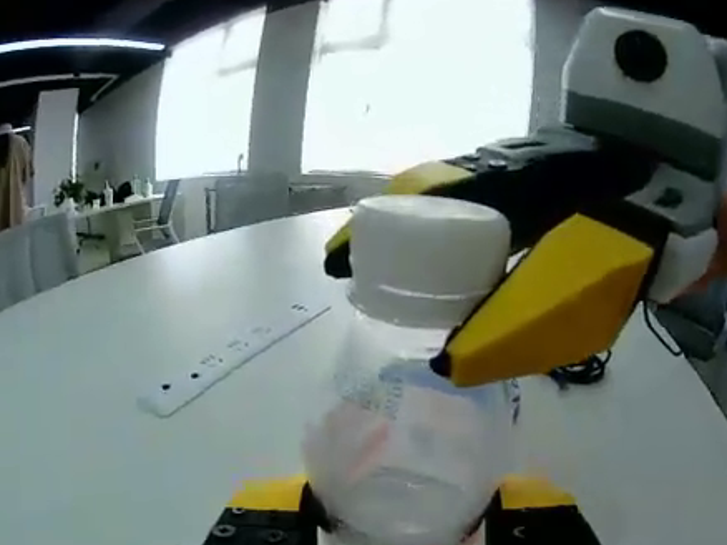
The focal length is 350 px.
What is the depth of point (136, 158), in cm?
322.8
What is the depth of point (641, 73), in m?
0.082
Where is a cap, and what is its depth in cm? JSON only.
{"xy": [430, 256], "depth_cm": 5.9}
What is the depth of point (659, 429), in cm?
28.1
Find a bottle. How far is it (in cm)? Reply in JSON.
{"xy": [404, 447], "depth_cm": 7.3}
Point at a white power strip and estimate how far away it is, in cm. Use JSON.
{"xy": [180, 389], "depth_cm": 28.0}
